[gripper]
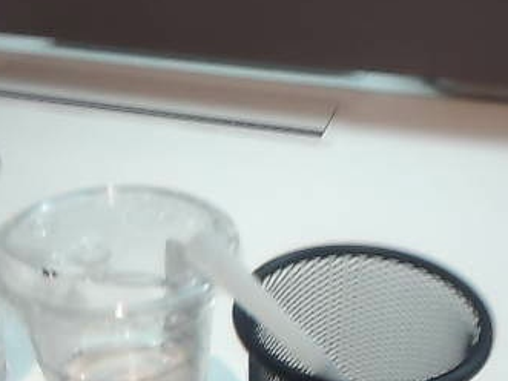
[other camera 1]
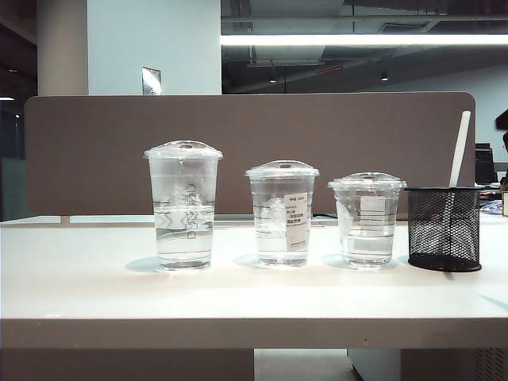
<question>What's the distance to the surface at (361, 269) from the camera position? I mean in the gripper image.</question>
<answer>11.0 in.</answer>
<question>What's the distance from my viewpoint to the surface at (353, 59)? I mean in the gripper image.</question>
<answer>29.1 in.</answer>
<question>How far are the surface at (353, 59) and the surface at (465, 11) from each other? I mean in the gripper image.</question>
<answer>4.6 in.</answer>
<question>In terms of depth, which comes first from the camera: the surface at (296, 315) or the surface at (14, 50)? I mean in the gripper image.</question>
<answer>The surface at (296, 315).</answer>
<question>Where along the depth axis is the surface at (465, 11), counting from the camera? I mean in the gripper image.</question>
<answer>27.0 in.</answer>
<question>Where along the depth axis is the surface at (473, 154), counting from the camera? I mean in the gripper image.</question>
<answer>23.9 in.</answer>
